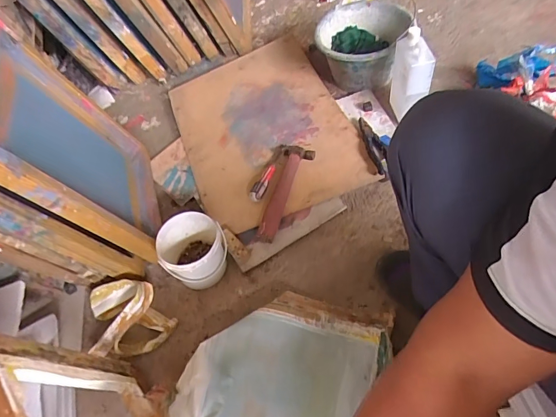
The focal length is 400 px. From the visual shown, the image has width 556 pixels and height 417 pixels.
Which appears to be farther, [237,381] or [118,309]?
[118,309]

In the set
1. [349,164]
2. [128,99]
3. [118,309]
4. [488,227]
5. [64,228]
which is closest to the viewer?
[488,227]

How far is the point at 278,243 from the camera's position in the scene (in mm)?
854

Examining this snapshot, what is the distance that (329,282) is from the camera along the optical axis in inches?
32.28

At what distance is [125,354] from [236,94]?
70.6 cm

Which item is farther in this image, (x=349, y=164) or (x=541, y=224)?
(x=349, y=164)

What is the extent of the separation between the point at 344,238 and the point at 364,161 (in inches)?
7.68

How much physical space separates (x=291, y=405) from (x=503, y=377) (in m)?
0.460

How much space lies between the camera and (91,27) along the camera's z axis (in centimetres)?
101.8

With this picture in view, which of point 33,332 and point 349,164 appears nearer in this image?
point 33,332

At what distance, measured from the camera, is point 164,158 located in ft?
3.332

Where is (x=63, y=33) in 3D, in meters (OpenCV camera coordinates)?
(-0.542, -0.443, 0.997)

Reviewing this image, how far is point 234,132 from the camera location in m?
1.004

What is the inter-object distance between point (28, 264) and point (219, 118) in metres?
0.554

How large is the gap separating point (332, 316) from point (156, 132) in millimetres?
680

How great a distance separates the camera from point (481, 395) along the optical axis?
33.1cm

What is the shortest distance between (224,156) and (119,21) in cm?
45.0

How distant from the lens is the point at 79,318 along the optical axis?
81.3 centimetres

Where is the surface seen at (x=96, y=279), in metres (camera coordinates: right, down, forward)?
(-0.370, 0.145, 0.821)

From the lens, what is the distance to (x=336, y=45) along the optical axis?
1066 mm

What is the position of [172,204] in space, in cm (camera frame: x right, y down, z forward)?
(-24.8, -1.1, 94.6)

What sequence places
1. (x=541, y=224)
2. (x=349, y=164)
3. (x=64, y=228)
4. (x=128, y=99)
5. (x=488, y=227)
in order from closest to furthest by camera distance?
(x=541, y=224), (x=488, y=227), (x=64, y=228), (x=349, y=164), (x=128, y=99)

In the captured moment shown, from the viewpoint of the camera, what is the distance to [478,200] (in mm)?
351
